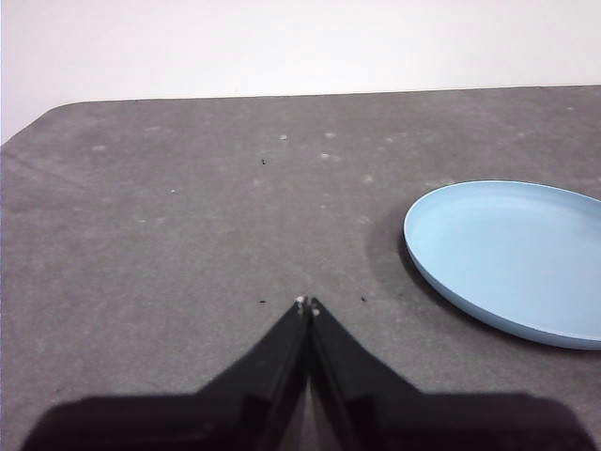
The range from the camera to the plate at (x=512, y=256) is 341 millimeters.
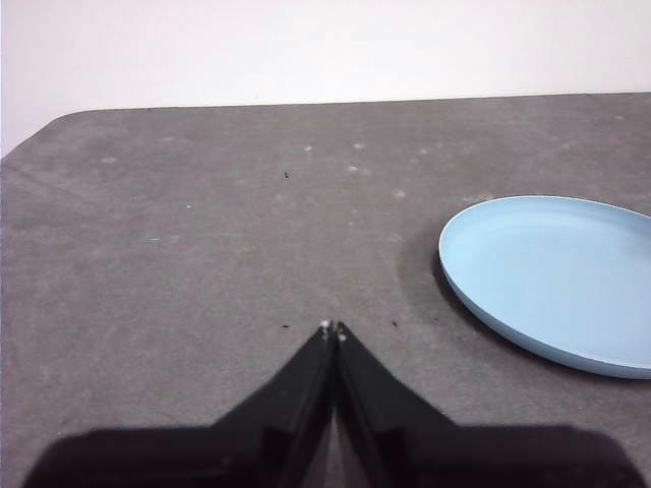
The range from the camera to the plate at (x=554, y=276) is 343 millimeters.
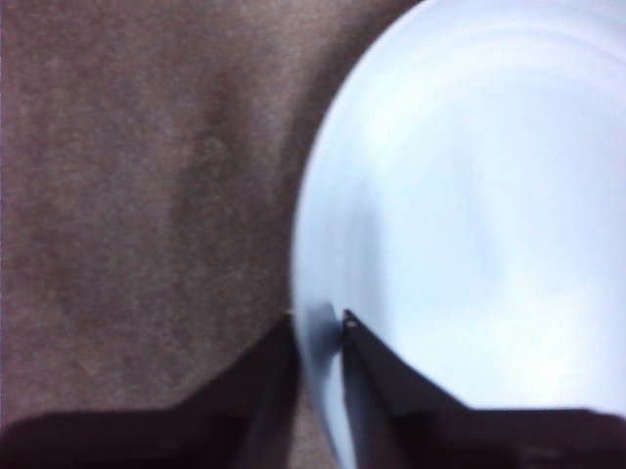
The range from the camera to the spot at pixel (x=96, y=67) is 136 millimeters.
